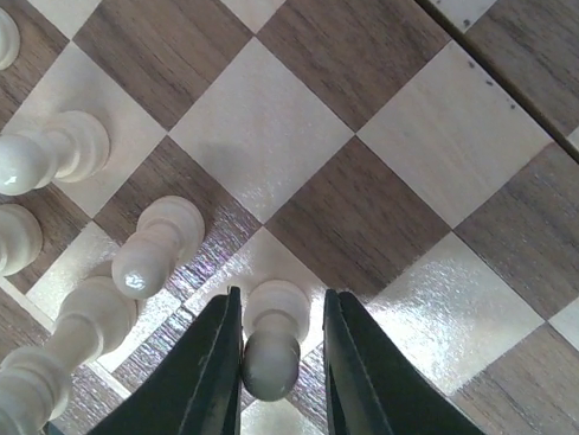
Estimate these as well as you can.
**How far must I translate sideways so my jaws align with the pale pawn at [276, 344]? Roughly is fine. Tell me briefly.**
Close to 1 millimeter to the left.

